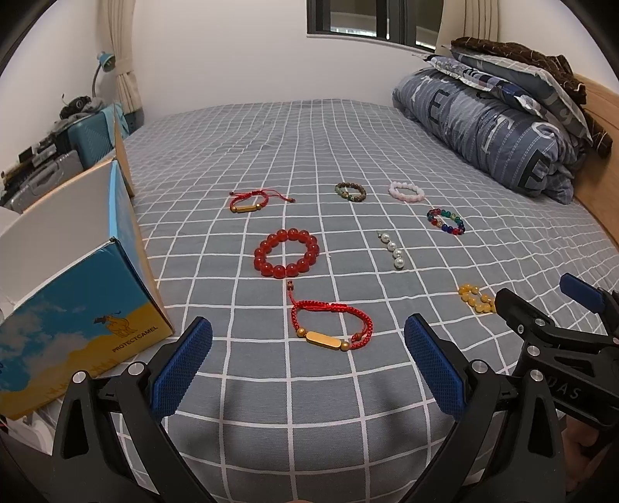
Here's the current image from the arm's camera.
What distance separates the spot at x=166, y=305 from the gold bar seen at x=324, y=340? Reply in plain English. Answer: That's roughly 165 millimetres.
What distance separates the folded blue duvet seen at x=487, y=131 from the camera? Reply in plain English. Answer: 476 millimetres from the camera.
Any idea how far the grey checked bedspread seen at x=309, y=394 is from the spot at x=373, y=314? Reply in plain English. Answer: Roughly 96 millimetres in a straight line.
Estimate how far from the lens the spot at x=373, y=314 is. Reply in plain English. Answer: Looks like 211 millimetres.
